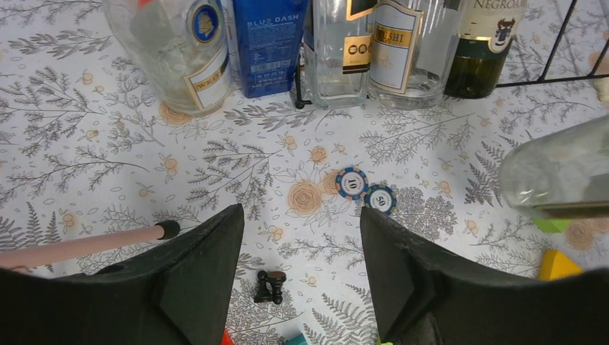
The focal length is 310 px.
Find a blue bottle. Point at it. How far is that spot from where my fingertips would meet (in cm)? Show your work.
Where the fingertips would meet: pixel (301, 214), depth ≈ 14.9 cm
Blue bottle: pixel (269, 19), depth ≈ 24.2 cm
Ahead = object depth − fingertip depth = 24.2 − 14.9 = 9.3 cm
Right of the fingertips ≈ -2.6 cm
Down from the fingertips ≈ -14.2 cm
Straight-line distance = √(ahead² + right² + down²) = √(9.3² + (-2.6)² + (-14.2)²) = 17.2 cm
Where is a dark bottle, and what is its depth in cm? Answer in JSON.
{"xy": [493, 16], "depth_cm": 31.1}
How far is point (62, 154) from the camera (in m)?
0.335
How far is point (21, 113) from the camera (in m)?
0.338
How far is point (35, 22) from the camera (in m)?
0.359
